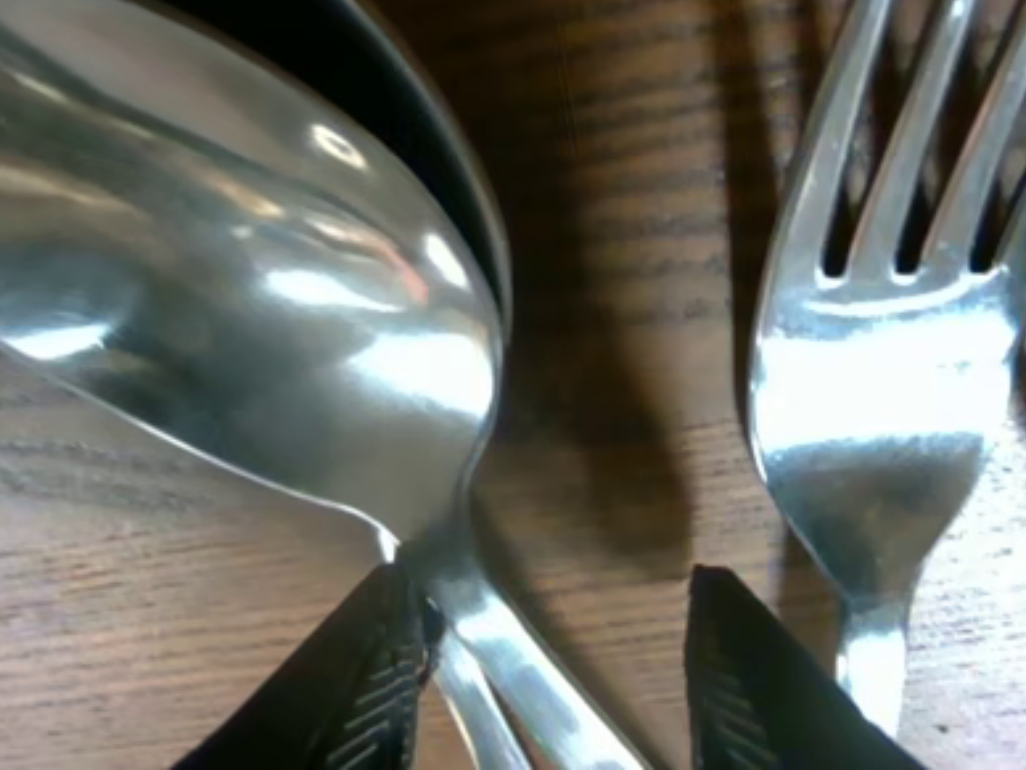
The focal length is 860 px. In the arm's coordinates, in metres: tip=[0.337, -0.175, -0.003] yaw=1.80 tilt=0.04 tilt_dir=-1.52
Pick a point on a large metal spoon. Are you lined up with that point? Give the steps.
Large metal spoon: at (141, 213)
Spot straight below the gripper: (549, 552)
Error right in the image ≈ -0.036 m
Error up in the image ≈ 0.046 m
Image right, in the arm's axes = (cos(yaw), sin(yaw)) = (cos(1.80), sin(1.80)) = (-0.227, 0.974)
Image up, in the arm's axes = (-sin(yaw), cos(yaw)) = (-0.974, -0.227)
Move = error right × image right + error up × image up = -0.036 × (-0.227, 0.974) + 0.046 × (-0.974, -0.227) = (-0.037, -0.046) m
Goal = tip + move = (0.337, -0.175) + (-0.037, -0.046) = (0.300, -0.221) m
Distance to move = √((-0.037)² + (-0.046)²) = 0.059 m
Lined up (within 0.02 m)? 0.059 ≥ 0.02, so no
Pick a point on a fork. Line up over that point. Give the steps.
Fork: at (887, 342)
Spot straight below the gripper: (549, 552)
Error right in the image ≈ 0.033 m
Error up in the image ≈ 0.032 m
Image right, in the arm's axes = (cos(yaw), sin(yaw)) = (cos(1.80), sin(1.80)) = (-0.227, 0.974)
Image up, in the arm's axes = (-sin(yaw), cos(yaw)) = (-0.974, -0.227)
Move = error right × image right + error up × image up = 0.033 × (-0.227, 0.974) + 0.032 × (-0.974, -0.227) = (-0.039, 0.025) m
Goal = tip + move = (0.337, -0.175) + (-0.039, 0.025) = (0.298, -0.150) m
Distance to move = √((-0.039)² + 0.025²) = 0.046 m
Lined up before the move (within 0.02 m)? 0.046 ≥ 0.02, so no
